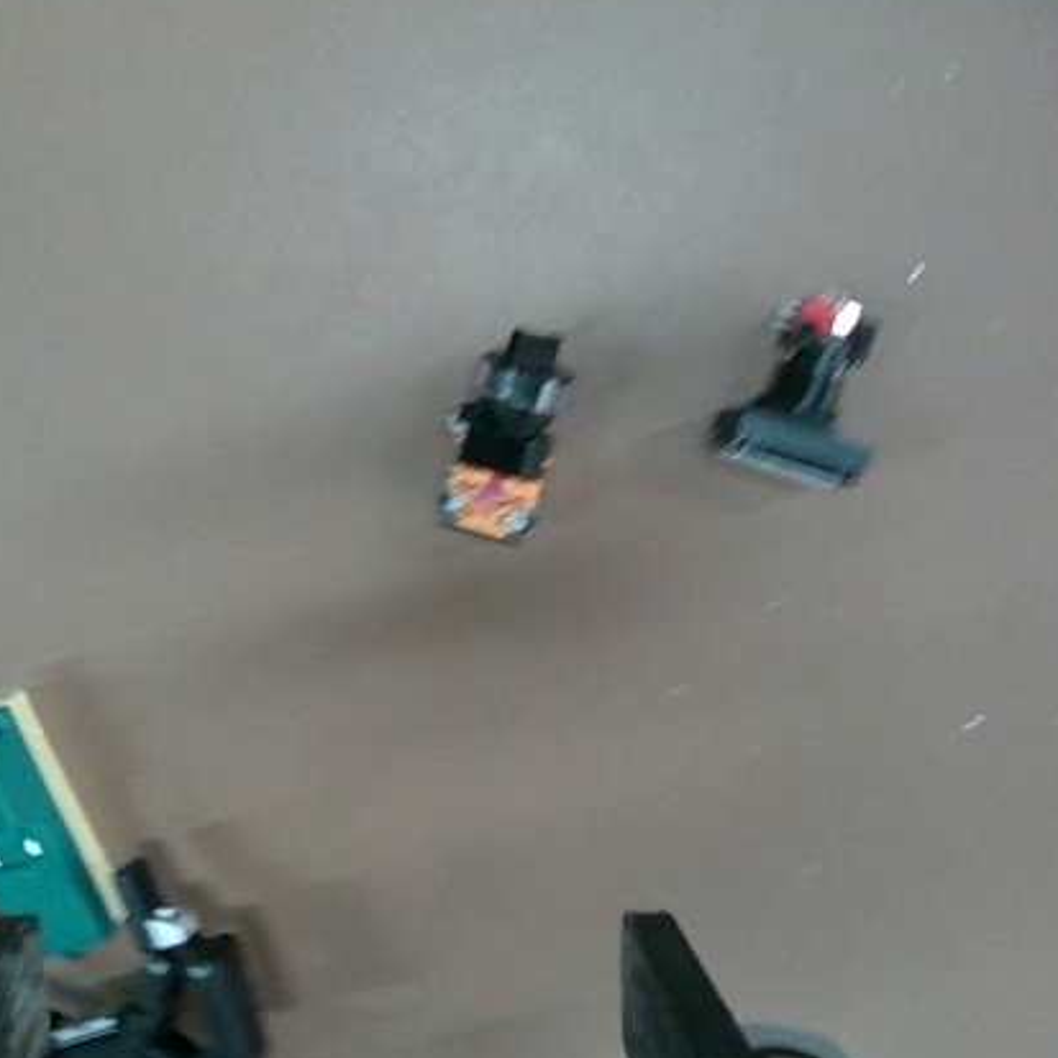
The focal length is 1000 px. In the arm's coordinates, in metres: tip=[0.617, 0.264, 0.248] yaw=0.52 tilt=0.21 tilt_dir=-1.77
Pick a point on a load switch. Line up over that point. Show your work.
Load switch: at (6, 826)
Where the gripper would land: (450, 563)
Gap right in the image ≈ -0.185 m
Gap up in the image ≈ -0.108 m
Image right, in the arm's axes = (cos(yaw), sin(yaw)) = (cos(0.52), sin(0.52)) = (0.868, 0.497)
Image up, in the arm's axes = (-sin(yaw), cos(yaw)) = (-0.497, 0.868)
Move = gap right * image right + gap up * image up = -0.185 * (0.868, 0.497) + (-0.108) * (-0.497, 0.868) = (-0.107, -0.186) m
New position = tip + move = (0.617, 0.264) + (-0.107, -0.186) = (0.510, 0.078) m
Distance to move = sqrt((-0.107)^2 + (-0.186)^2) = 0.215 m
Lined up already (within 0.02 m)? 0.215 >= 0.02, so no
